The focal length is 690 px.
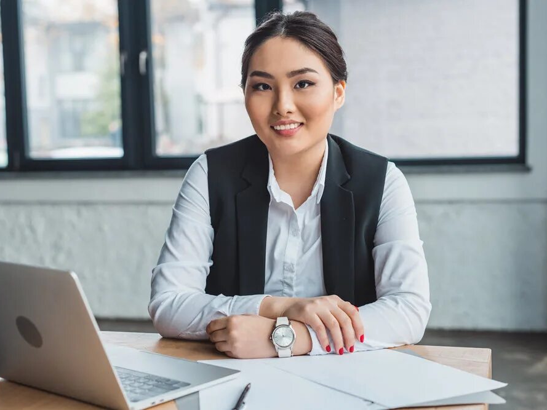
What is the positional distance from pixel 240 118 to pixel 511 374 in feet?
6.63

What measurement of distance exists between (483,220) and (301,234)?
2285 millimetres

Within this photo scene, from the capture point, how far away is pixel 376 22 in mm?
3794

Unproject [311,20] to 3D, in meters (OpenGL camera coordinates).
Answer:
(0.09, 0.42, -1.57)

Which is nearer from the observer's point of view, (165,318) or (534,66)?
(165,318)

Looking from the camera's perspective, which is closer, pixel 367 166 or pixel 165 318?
pixel 165 318

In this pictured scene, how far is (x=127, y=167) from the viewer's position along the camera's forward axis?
413cm

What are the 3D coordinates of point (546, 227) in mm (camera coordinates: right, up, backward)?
(1414, -118, -3624)

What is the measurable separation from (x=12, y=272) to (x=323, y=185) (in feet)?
2.90

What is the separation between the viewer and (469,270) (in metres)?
3.72

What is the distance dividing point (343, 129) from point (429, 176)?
21.5 inches

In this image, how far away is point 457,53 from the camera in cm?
373

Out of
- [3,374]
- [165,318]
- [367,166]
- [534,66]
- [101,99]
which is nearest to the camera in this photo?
[3,374]

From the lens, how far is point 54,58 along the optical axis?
4249mm

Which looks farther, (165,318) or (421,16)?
(421,16)

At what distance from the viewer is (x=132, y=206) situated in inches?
161

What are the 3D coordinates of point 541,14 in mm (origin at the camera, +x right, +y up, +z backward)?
(1343, 955, -3498)

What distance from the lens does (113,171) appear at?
13.5 feet

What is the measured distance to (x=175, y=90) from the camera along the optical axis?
13.4ft

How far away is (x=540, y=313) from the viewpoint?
144 inches

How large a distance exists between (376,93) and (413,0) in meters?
0.52

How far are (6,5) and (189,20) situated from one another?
1.16 metres

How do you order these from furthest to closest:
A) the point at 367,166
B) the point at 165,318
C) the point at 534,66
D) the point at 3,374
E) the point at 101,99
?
the point at 101,99, the point at 534,66, the point at 367,166, the point at 165,318, the point at 3,374
